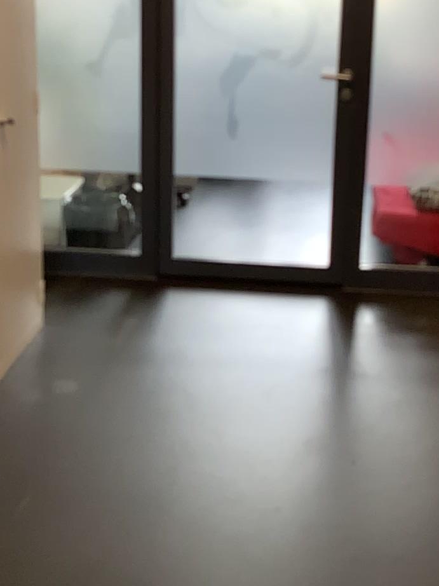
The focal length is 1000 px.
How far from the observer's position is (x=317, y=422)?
348 centimetres

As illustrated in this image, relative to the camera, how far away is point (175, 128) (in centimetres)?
461

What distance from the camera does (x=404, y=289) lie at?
4.62 meters

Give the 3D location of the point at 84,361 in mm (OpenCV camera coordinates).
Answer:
(-512, 255, 3915)

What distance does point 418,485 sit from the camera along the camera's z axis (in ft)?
10.2

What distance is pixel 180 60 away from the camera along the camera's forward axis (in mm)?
4493

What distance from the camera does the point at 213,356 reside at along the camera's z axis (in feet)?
13.0

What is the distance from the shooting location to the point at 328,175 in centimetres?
457

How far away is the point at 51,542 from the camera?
112 inches

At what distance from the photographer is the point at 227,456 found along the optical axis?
3.27 m

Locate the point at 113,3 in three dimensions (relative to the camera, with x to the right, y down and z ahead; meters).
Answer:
(-0.49, -1.31, 4.44)

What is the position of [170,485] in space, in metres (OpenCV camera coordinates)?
(-0.14, 0.57, 3.11)
